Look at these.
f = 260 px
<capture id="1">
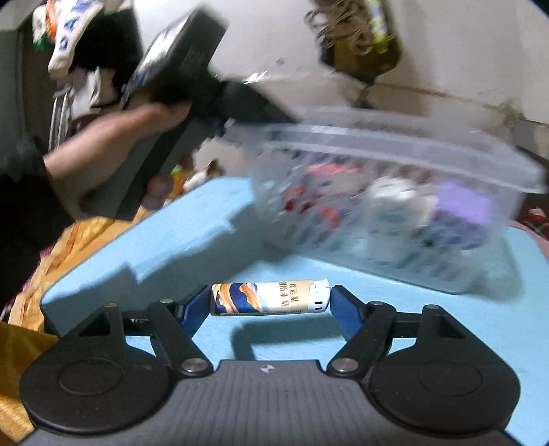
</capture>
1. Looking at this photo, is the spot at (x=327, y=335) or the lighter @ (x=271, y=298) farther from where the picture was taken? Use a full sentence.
Of the spot at (x=327, y=335) and the lighter @ (x=271, y=298), the one with the larger depth is the spot at (x=327, y=335).
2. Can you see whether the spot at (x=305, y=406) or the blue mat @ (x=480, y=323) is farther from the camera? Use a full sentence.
Of the spot at (x=305, y=406) and the blue mat @ (x=480, y=323), the one sitting further away is the blue mat @ (x=480, y=323).
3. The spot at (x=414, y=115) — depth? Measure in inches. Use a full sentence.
The distance between the lens and the spot at (x=414, y=115) is 34.3 inches.
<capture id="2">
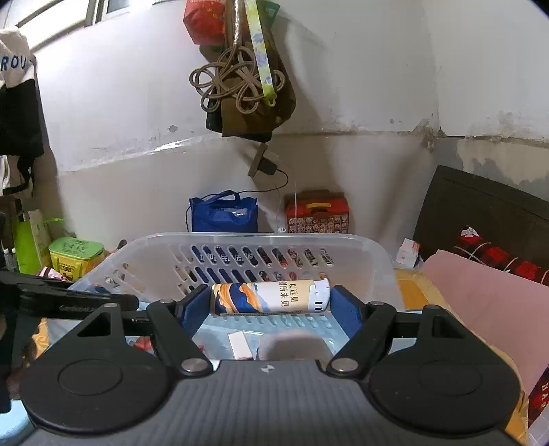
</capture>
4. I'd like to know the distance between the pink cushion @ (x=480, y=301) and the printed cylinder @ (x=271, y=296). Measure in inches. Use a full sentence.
The segment joining the pink cushion @ (x=480, y=301) and the printed cylinder @ (x=271, y=296) has a length of 27.8 inches.
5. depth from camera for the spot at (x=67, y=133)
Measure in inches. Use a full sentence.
In this image, the depth of the spot at (x=67, y=133) is roughly 31.2 inches.
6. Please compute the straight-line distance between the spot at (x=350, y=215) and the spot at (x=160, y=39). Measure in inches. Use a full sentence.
The spot at (x=350, y=215) and the spot at (x=160, y=39) sit about 43.4 inches from each other.
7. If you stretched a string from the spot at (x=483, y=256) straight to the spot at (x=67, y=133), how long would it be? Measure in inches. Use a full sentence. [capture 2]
Taking depth into account, the spot at (x=483, y=256) and the spot at (x=67, y=133) are 66.1 inches apart.
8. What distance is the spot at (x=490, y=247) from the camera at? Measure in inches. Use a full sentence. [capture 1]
The estimated depth of the spot at (x=490, y=247) from the camera is 6.4 inches.
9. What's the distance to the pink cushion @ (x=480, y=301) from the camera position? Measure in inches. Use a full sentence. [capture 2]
Along the camera's viewing axis, the pink cushion @ (x=480, y=301) is 20.0 inches out.
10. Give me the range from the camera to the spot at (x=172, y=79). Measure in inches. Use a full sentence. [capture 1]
From where the picture was taken, the spot at (x=172, y=79) is about 5.7 inches away.
